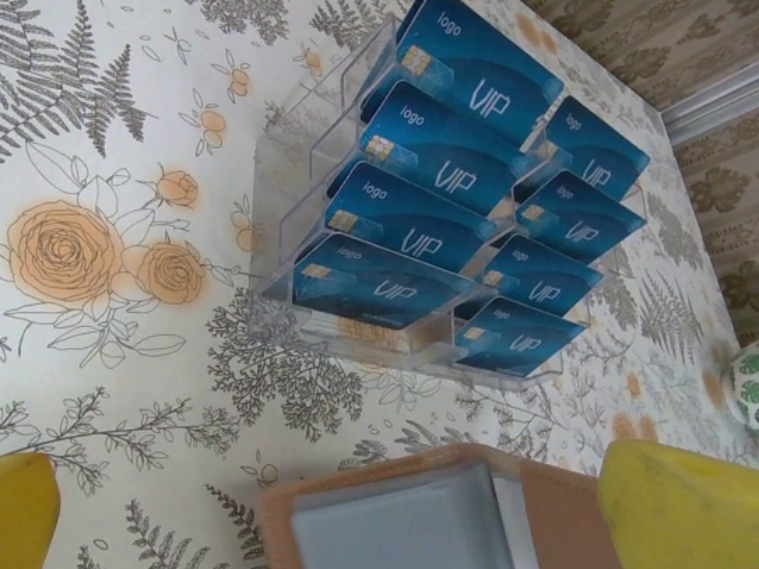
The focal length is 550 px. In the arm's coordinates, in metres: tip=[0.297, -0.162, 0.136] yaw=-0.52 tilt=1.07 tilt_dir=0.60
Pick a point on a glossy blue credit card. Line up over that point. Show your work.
Glossy blue credit card: at (347, 277)
Spot straight below the gripper: (103, 508)
Gap right in the picture ≈ 0.079 m
Gap up in the picture ≈ 0.094 m
Picture right, in the arm's axes = (cos(yaw), sin(yaw)) = (cos(-0.52), sin(-0.52)) = (0.868, -0.497)
Picture up, in the arm's axes = (-sin(yaw), cos(yaw)) = (0.497, 0.868)
Move = gap right × picture right + gap up × picture up = 0.079 × (0.868, -0.497) + 0.094 × (0.497, 0.868) = (0.115, 0.042) m
Target = tip + move = (0.297, -0.162) + (0.115, 0.042) = (0.412, -0.120) m
Length of the move = √(0.115² + 0.042²) = 0.122 m
Lined up before moving (within 0.02 m)? 0.122 ≥ 0.02, so no
